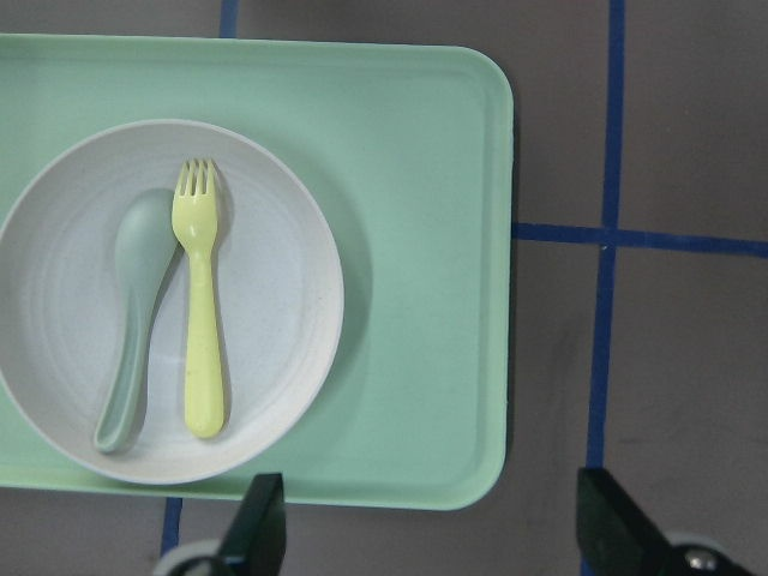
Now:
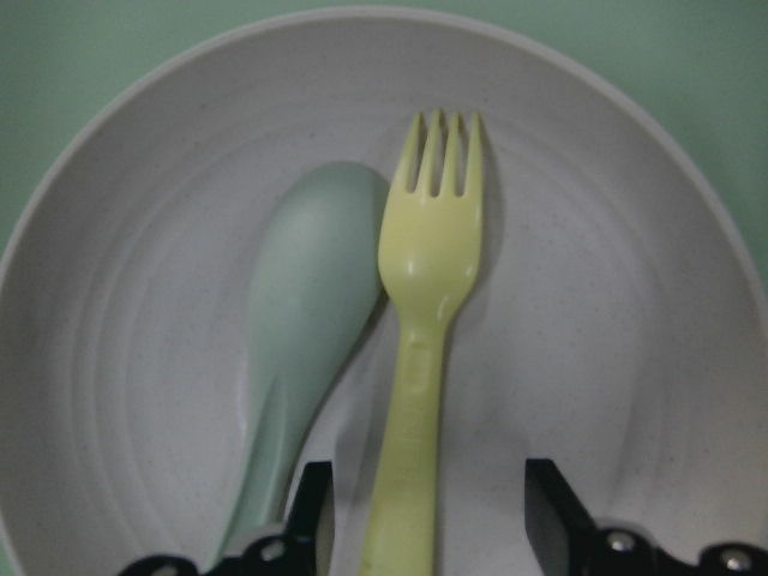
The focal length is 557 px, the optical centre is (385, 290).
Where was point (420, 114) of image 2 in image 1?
[186, 161]
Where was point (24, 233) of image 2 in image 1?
[3, 236]
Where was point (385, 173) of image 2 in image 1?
[174, 189]
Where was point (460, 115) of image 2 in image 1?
[203, 159]
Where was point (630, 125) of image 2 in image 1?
[265, 154]
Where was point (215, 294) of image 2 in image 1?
[100, 259]
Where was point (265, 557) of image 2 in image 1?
on the gripper
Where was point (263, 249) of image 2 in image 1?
[120, 232]
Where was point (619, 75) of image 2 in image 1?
[277, 134]
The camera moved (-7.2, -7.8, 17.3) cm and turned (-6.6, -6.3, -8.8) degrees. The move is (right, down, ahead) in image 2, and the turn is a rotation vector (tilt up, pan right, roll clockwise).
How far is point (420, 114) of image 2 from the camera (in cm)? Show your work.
Match in image 1: (186, 161)
Lens distortion: small
Without the rotation = (186, 161) rotated by (6.6, 6.3, 8.8) degrees = (273, 72)
Disparity in x = 273 - 420 = -147 px
Pixels from centre = 273 - 385 = -112 px
Depth = (focal length * move right - pixels from centre * move ahead) / disparity = (557 * (-7.2) - (-112) * 17.3) / (-147) = (-4010.4 - (-1937.6)) / (-147) = -2072.8 / (-147) = 14.1 cm
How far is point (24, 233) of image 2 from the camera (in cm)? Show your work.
Match in image 1: (3, 236)
Lens distortion: small
Without the rotation = (3, 236) rotated by (6.6, 6.3, 8.8) degrees = (96, 125)
Disparity in y = 125 - 233 = -108 px
Pixels from centre = 125 - 290 = -165 px
Depth = (focal length * move down - pixels from centre * move ahead) / disparity = (557 * (-7.8) - (-165) * 17.3) / (-108) = (-4344.6 - (-2854.5)) / (-108) = -1490.1 / (-108) = 13.8 cm
